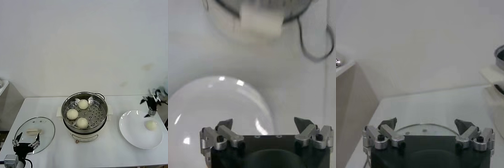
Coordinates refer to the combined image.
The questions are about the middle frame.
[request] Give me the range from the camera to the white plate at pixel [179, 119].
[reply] about 40.5 cm
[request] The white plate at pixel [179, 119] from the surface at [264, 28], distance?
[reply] about 31.8 cm
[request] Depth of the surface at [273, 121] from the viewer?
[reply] about 46.3 cm
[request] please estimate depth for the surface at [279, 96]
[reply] about 47.7 cm
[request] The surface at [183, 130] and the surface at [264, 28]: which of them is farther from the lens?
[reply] the surface at [183, 130]
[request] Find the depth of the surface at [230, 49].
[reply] about 45.8 cm
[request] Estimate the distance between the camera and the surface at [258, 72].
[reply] about 47.1 cm
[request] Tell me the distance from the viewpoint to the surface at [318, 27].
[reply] about 53.3 cm
